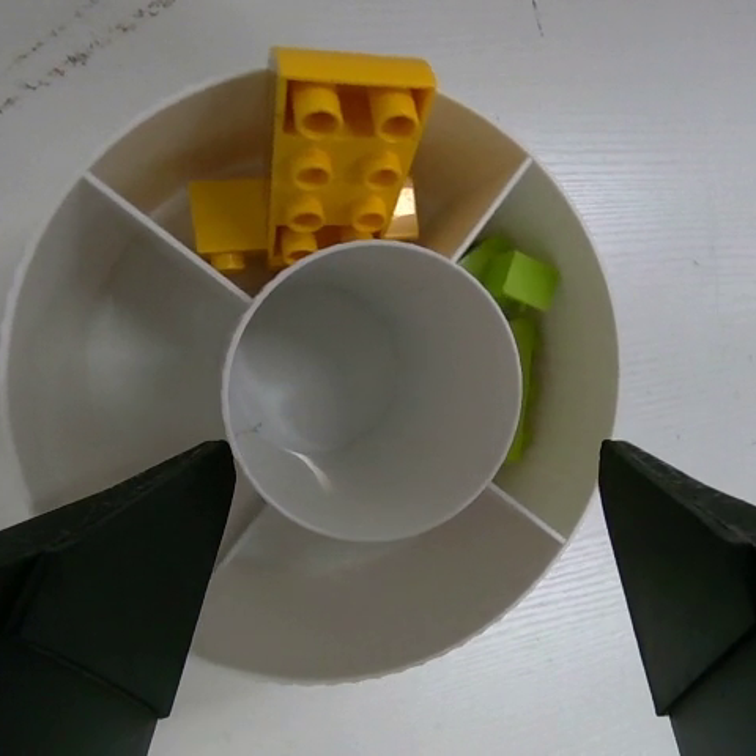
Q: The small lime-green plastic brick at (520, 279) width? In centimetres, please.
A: It measures about 1.4 centimetres.
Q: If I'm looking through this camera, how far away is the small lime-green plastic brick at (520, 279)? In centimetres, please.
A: That's 17.9 centimetres.
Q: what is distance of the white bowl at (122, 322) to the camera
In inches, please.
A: Roughly 7.7 inches.
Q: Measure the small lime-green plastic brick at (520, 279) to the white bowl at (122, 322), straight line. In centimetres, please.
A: Close to 12.6 centimetres.
